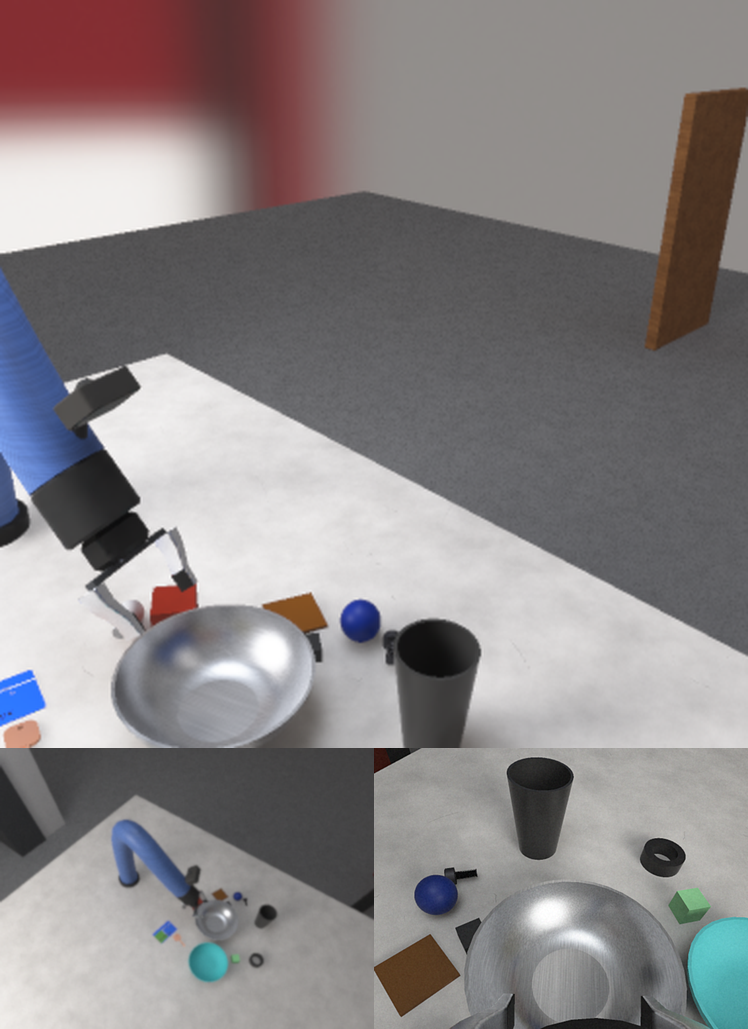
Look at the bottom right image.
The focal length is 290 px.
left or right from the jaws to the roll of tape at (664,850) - right
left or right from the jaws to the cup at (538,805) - left
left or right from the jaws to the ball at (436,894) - left
